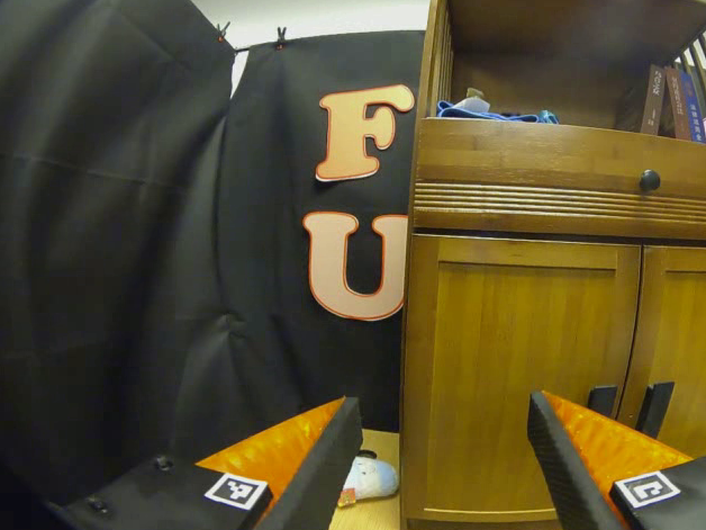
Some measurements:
Q: Give me the depth of point 270,17. Report lengths in inches.
A: about 37.2 in
Q: Depth estimate for point 193,259, please. Report lengths in inches.
A: about 35.4 in
Q: What's the as-the-crow-flies distance from the shoe cabinet located at 597,277 to point 504,109? Report lengths in inches.
A: about 19.9 in
Q: how far away is point 543,361 from the camera in this shot
Report lengths in inches.
A: about 13.7 in
Q: Distance of the shoe cabinet located at 597,277 from the lens? Report lengths in inches.
A: about 12.5 in
Q: Which of point 272,456 and point 548,44 is the camera farther from?
A: point 548,44
Q: What's the camera's distance to point 504,109? Report lengths in inches.
A: about 25.0 in
